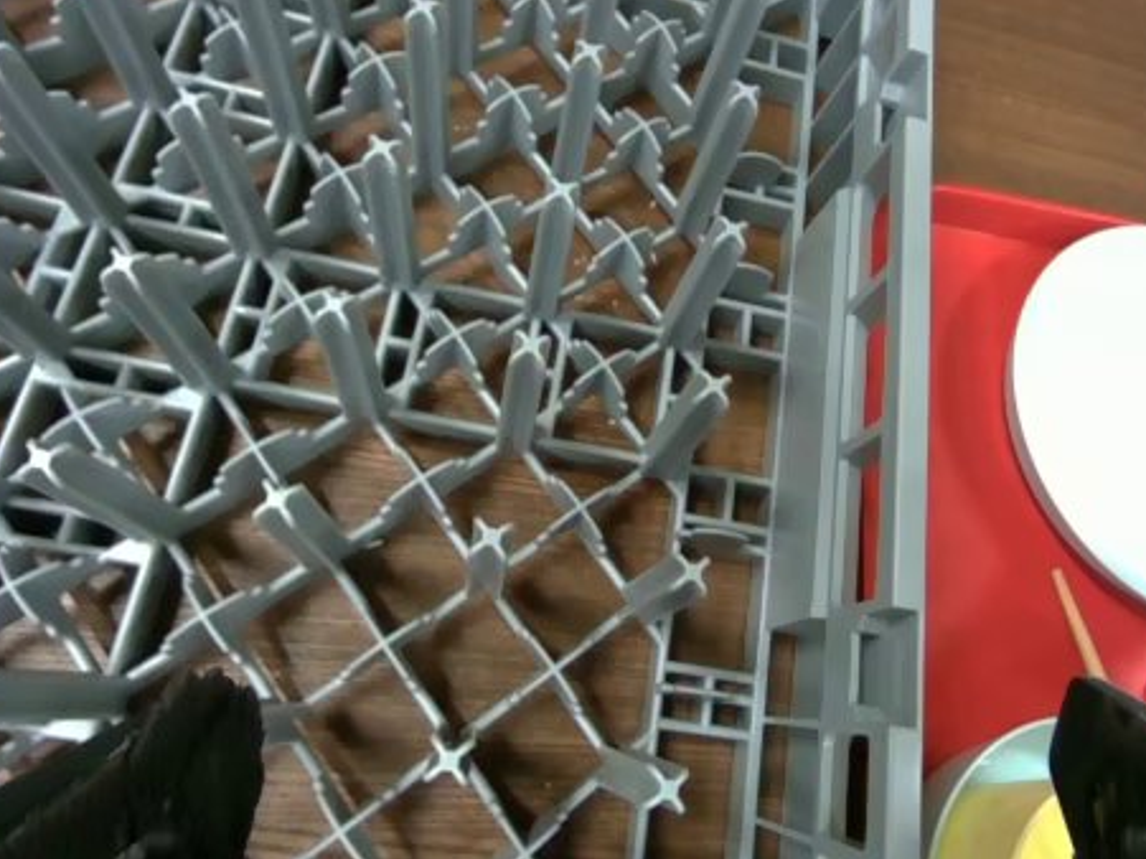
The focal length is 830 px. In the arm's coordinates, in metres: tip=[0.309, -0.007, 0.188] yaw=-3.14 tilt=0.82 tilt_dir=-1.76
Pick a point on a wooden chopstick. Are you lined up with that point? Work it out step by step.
Wooden chopstick: pixel (1065, 590)
Where the gripper would land if lowered vertically: (537, 721)
Gap right in the image ≈ 0.210 m
Gap up in the image ≈ 0.052 m
Image right, in the arm's axes = (cos(yaw), sin(yaw)) = (cos(-3.14), sin(-3.14)) = (-1.000, -0.002)
Image up, in the arm's axes = (-sin(yaw), cos(yaw)) = (0.002, -1.000)
Move = gap right × image right + gap up × image up = 0.210 × (-1.000, -0.002) + 0.052 × (0.002, -1.000) = (-0.210, -0.052) m
Target = tip + move = (0.309, -0.007) + (-0.210, -0.052) = (0.099, -0.059) m
Length of the move = √((-0.210)² + (-0.052)²) = 0.216 m
Lined up (within 0.02 m)? 0.216 ≥ 0.02, so no
